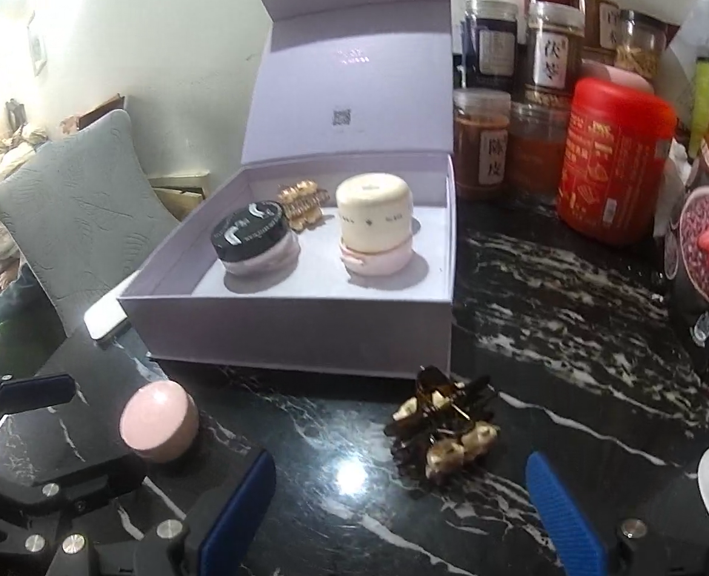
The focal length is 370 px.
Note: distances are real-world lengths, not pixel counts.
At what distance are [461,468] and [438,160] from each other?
0.923 feet

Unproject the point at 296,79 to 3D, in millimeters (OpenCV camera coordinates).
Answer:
(-72, -241, 377)

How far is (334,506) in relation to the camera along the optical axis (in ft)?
0.51

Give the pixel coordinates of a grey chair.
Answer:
(77, 215)

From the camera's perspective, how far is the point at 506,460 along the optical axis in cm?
16.1

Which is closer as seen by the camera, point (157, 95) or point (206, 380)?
point (206, 380)

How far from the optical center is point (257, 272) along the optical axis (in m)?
0.30

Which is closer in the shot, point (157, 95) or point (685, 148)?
point (685, 148)

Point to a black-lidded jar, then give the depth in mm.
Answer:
[256, 237], 281 mm

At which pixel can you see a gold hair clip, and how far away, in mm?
[301,203], 351 mm

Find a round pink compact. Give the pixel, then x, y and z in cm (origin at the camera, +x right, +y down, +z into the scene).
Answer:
[159, 424], at (-11.4, 7.2, 18.2)

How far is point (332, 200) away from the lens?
1.280ft

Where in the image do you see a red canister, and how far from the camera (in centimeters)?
(616, 161), 24.8 centimeters

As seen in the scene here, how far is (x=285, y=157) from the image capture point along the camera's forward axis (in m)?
0.38

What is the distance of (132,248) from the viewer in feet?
2.70

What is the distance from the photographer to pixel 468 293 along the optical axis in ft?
0.87

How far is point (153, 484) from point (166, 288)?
0.15 metres

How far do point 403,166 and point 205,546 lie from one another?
0.35 metres

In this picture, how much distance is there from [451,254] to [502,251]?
12.2 centimetres

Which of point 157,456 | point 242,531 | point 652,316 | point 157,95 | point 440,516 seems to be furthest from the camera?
point 157,95

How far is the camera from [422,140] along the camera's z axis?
0.34 metres

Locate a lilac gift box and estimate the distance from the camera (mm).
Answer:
(295,331), 205 mm

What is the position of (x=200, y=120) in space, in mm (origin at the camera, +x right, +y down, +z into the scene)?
(-389, -430, 812)
